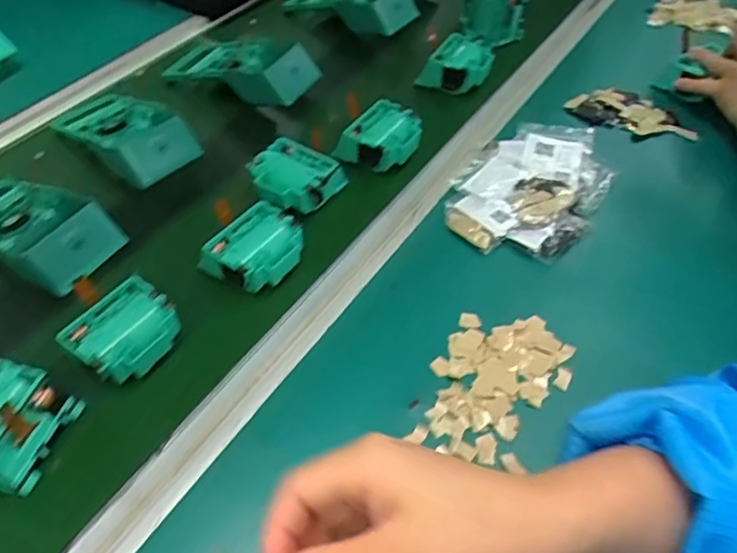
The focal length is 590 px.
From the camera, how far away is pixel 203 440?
0.436 metres

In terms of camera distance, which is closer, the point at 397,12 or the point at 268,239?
the point at 268,239

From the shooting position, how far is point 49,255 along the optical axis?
0.495 metres

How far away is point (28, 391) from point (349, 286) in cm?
28.0

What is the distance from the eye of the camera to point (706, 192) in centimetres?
61.7

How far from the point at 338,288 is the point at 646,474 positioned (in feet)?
1.067

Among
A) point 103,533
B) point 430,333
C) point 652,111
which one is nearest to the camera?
point 103,533

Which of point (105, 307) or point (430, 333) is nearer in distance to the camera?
point (105, 307)

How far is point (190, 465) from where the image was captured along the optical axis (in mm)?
425

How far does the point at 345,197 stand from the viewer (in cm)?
61.4

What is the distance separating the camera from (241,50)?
739 millimetres

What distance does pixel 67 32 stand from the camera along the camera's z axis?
0.856m

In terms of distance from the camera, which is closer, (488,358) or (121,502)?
(121,502)

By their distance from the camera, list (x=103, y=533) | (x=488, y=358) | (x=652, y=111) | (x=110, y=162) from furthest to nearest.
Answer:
(x=652, y=111), (x=110, y=162), (x=488, y=358), (x=103, y=533)

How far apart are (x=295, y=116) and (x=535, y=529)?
576 mm

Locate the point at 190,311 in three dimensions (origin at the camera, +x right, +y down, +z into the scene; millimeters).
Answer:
(-176, 35, 578)

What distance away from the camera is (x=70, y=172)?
25.77 inches

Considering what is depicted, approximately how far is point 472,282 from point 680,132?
1.069 ft

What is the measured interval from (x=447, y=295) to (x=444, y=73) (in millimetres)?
289

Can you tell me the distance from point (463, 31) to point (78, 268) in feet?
1.848

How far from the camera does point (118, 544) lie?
0.389m

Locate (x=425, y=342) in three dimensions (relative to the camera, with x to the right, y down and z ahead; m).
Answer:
(0.053, 0.062, 0.547)

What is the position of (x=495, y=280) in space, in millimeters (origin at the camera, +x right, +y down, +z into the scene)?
(123, 4, 567)
